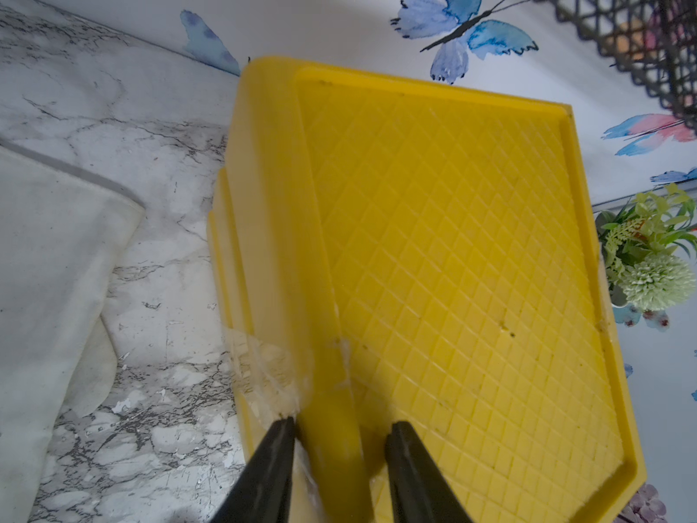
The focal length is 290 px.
Q: Estimate how far the spot at pixel [66, 164] lies from the spot at pixel [391, 280] in the physical scene. Use centimeters.
A: 28.7 centimetres
Q: Estimate how far the spot at pixel [130, 219] lies from the spot at pixel [78, 111] in the physical scene. Use centimeters.
A: 9.6 centimetres
Q: Estimate how far the spot at pixel [155, 304] lies from the spot at pixel [471, 117] in the physical scene. Use centimeters.
A: 27.0 centimetres
Q: Out of the spot at pixel [471, 117] and the spot at pixel [66, 164], which one is the farther away?
A: the spot at pixel [66, 164]
Q: Which object has the greater depth, the spot at pixel [459, 450] or the spot at pixel [130, 219]?
A: the spot at pixel [130, 219]
